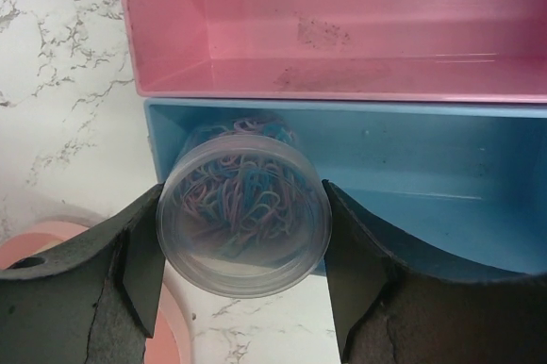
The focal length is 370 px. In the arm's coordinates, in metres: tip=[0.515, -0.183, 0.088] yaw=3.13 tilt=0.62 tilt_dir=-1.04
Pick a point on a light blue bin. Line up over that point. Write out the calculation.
Light blue bin: pixel (451, 173)
Where the gripper would land: (289, 137)
Offset right in the image ~ 0.085 m
Offset up in the image ~ -0.011 m
Image right, in the arm's axes = (cos(yaw), sin(yaw)) = (cos(3.13), sin(3.13)) = (-1.000, 0.012)
Image up, in the arm's axes = (-sin(yaw), cos(yaw)) = (-0.012, -1.000)
Move = offset right * image right + offset up * image up = 0.085 * (-1.000, 0.012) + (-0.011) * (-0.012, -1.000) = (-0.085, 0.012) m
Goal = tip + move = (0.515, -0.183) + (-0.085, 0.012) = (0.430, -0.171) m
Distance to move = sqrt((-0.085)**2 + 0.012**2) = 0.086 m
Lined up before moving (within 0.02 m)? 0.086 >= 0.02, so no
